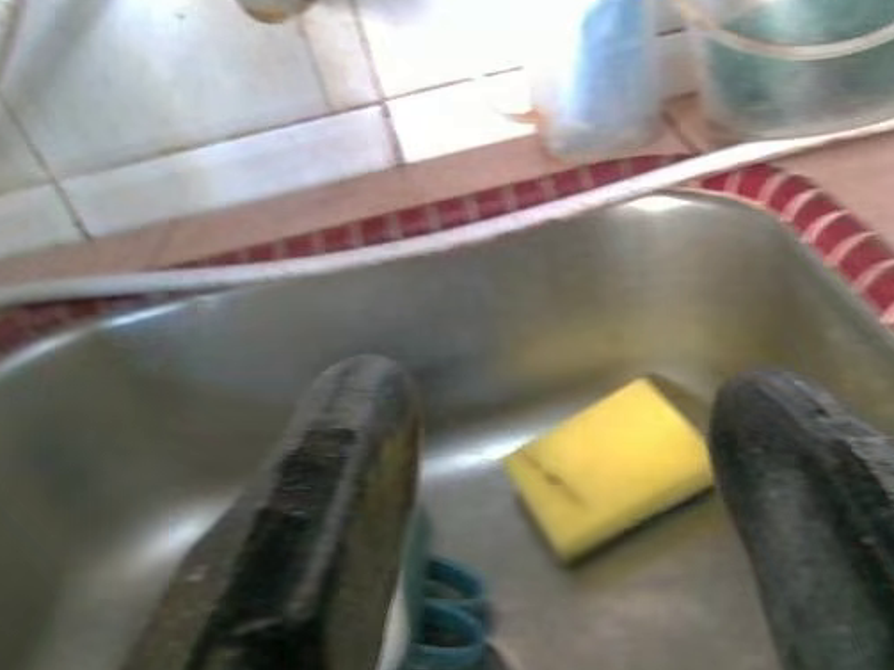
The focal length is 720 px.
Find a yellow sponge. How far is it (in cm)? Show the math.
Position in the image: (626, 459)
Endpoints: (532, 515), (688, 423)
Size in pixels = sqrt((688 - 532)**2 + (515 - 423)**2) = 181 px
True size ~ 9.4 cm
Depth = focal length * true size / size in pixels = 720 * 9.4 / 181 = 37.4 cm
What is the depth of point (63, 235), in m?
0.414
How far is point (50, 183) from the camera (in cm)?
39.8
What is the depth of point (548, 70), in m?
0.335
